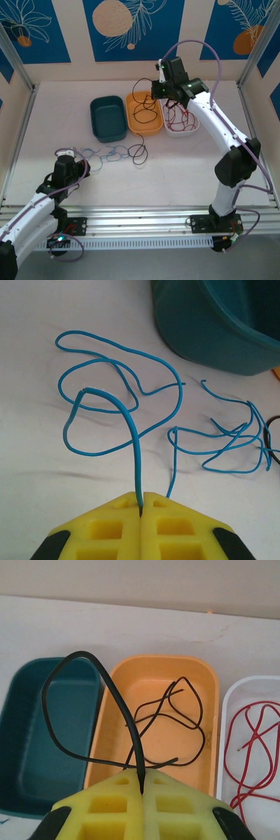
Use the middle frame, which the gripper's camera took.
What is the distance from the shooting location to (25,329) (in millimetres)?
143

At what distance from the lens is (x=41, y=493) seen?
0.404 ft

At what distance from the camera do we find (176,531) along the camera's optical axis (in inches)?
2.87

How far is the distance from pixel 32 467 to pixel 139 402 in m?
0.084

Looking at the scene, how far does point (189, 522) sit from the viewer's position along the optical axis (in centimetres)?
7.0

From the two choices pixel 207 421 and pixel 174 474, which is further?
pixel 207 421

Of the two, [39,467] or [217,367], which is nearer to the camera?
[39,467]

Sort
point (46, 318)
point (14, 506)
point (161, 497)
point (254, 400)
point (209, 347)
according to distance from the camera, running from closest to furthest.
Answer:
point (161, 497) < point (14, 506) < point (46, 318) < point (209, 347) < point (254, 400)

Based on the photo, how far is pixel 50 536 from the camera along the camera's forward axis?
0.201 feet

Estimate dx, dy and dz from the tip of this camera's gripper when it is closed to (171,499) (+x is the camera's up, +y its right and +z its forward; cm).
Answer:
(-2.1, 2.1, 6.9)

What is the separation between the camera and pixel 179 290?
0.533 ft

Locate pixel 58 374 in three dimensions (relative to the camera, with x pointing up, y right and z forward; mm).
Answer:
(29, -52, 146)

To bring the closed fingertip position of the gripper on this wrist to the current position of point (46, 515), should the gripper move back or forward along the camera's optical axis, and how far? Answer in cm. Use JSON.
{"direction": "forward", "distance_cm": 2.8}

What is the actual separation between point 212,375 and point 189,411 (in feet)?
0.175

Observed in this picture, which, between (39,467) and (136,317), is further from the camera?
(136,317)

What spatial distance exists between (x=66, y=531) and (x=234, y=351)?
174 millimetres

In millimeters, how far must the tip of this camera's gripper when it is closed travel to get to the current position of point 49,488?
60

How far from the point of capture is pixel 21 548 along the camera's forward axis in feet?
0.368

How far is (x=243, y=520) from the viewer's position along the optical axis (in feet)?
0.630

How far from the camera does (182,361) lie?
205mm

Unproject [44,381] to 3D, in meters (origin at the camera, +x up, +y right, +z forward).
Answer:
(0.024, -0.059, 0.140)

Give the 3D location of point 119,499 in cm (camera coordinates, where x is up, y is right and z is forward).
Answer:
(-2.9, -0.7, 8.4)

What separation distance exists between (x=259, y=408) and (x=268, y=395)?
0.094 feet

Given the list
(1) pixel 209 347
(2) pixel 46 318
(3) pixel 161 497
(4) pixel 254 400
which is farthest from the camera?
(4) pixel 254 400

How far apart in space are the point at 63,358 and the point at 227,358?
13.1 centimetres

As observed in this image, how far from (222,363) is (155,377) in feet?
0.216

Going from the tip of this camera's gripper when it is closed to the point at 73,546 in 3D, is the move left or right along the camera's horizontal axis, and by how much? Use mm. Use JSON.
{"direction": "left", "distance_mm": 17}
